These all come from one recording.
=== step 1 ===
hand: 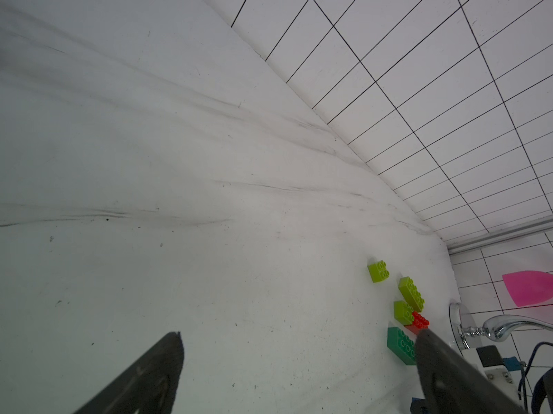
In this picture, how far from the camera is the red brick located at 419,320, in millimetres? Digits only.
436
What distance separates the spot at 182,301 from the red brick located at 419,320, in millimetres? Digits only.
445
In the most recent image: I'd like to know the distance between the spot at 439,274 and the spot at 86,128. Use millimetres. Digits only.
827
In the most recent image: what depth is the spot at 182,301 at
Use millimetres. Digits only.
214
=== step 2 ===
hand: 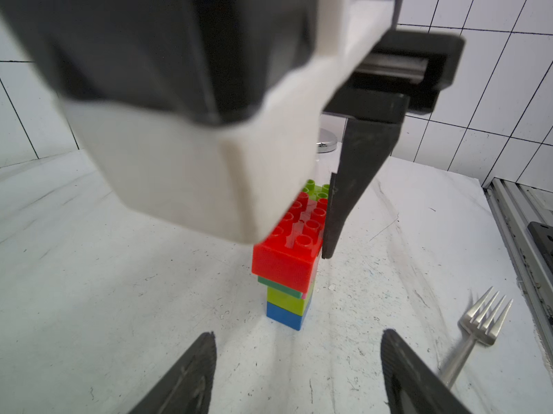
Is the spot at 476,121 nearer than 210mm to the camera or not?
Nope.
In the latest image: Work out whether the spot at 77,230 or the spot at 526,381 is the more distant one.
spot at 77,230
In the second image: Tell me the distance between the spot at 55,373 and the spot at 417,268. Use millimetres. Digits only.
314
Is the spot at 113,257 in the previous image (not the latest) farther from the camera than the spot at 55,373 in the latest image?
Yep.
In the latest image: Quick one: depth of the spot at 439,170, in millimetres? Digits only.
497
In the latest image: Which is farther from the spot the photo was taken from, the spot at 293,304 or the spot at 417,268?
spot at 417,268
